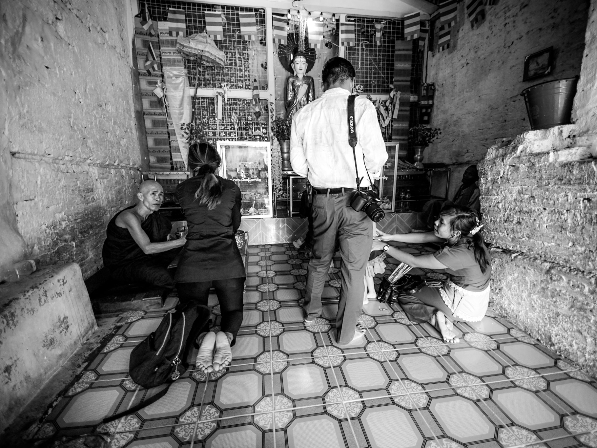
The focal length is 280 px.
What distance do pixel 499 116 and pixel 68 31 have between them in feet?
21.5

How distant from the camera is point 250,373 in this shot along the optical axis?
2.04 metres

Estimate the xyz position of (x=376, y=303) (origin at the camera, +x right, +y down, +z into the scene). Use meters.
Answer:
(0.87, 0.88, 3.02)

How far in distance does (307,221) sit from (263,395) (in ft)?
11.5

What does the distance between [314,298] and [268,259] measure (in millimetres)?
2005

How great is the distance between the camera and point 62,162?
3078 millimetres

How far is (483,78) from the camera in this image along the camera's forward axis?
17.0 feet

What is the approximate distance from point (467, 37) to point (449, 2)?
1.00 metres

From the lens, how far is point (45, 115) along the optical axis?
2.83 meters

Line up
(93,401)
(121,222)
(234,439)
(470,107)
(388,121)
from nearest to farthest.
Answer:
1. (234,439)
2. (93,401)
3. (121,222)
4. (470,107)
5. (388,121)

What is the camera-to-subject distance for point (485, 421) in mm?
1607

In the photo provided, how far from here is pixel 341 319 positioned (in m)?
2.24

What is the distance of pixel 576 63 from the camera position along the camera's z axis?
3.55m

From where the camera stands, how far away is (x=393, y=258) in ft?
14.0

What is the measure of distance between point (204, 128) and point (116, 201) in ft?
9.62

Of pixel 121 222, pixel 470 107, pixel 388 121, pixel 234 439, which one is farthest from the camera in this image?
pixel 388 121

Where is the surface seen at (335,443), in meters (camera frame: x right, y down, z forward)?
(0.21, 1.21, 1.51)

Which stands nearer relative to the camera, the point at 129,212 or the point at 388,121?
the point at 129,212

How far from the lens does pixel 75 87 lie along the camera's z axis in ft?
11.3

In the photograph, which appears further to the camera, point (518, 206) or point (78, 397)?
point (518, 206)

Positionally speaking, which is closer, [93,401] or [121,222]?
[93,401]

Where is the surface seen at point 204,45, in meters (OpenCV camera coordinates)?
(-2.04, -3.93, 6.19)

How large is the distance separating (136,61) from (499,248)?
24.0ft
